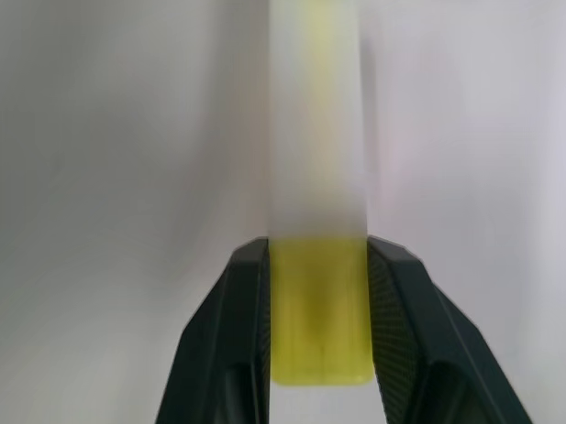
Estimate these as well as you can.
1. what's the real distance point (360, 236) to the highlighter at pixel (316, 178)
0.018 m
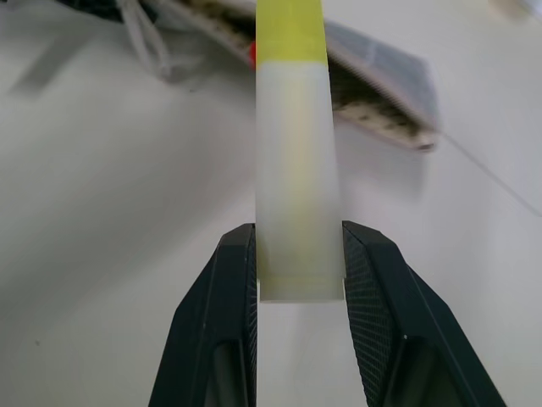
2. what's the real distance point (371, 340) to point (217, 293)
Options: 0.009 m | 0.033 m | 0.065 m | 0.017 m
0.033 m
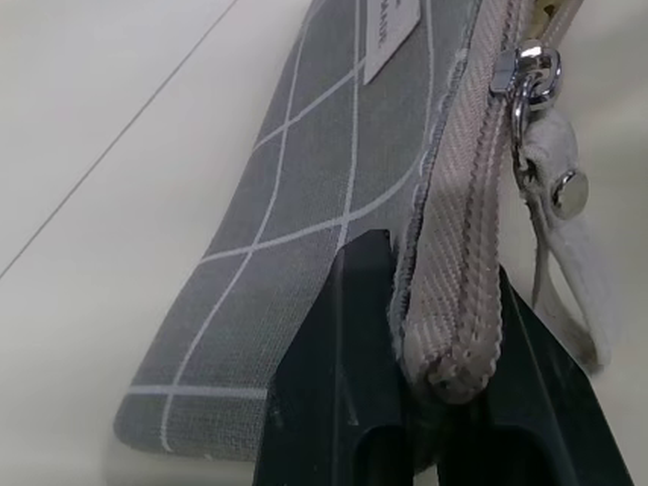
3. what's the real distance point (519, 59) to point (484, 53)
0.005 m
